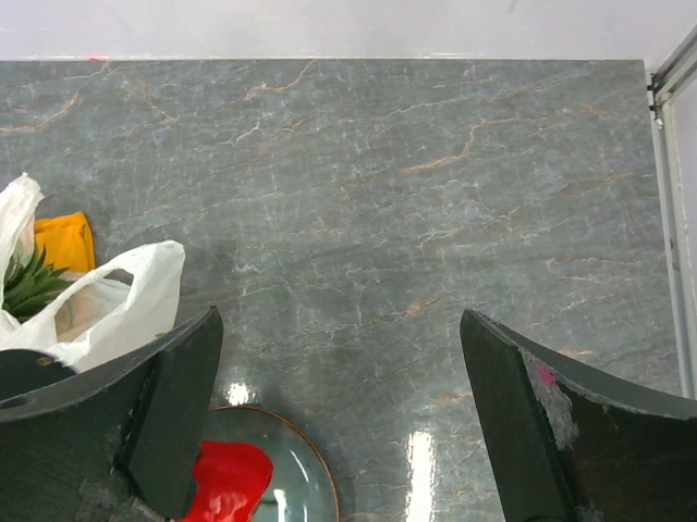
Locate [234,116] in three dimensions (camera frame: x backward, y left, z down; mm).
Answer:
(-564, 149, -193)

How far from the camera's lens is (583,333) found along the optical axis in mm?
443

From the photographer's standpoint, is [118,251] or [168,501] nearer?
[168,501]

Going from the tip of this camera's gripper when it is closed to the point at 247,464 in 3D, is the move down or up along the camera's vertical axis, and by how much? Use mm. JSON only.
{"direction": "down", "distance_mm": 145}

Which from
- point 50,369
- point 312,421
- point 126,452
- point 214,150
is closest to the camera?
point 126,452

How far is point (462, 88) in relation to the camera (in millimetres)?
539

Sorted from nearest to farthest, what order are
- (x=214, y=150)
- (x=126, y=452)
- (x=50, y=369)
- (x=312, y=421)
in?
(x=126, y=452), (x=50, y=369), (x=312, y=421), (x=214, y=150)

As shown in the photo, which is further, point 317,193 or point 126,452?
point 317,193

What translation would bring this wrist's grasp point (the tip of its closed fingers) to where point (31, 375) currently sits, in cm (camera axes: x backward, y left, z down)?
(-3.3, 13.4, 2.8)

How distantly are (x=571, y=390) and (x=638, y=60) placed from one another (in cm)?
61.3

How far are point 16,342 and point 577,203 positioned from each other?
566 mm

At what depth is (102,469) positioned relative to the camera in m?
0.077

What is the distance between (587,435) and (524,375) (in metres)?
0.025

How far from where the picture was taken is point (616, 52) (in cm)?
51.8

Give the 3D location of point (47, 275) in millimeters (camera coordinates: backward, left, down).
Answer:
(-448, 318, 14)

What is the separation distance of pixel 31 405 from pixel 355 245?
1.414ft

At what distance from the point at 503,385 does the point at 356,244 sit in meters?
0.391

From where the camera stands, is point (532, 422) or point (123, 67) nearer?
point (532, 422)

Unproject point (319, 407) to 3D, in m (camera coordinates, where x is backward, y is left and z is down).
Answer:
(-0.451, 0.029, 0.154)

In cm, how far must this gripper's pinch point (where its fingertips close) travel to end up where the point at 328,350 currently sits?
32.7

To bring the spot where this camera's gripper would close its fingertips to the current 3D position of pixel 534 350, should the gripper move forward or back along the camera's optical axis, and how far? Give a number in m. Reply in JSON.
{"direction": "back", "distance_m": 0.045}

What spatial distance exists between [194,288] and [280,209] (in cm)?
13.9

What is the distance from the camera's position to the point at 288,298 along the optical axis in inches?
19.21

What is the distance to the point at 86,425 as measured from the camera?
0.072 metres

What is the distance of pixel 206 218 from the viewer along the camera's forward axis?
52.7 centimetres

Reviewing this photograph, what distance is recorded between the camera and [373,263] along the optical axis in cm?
48.8

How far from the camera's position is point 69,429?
0.068 m
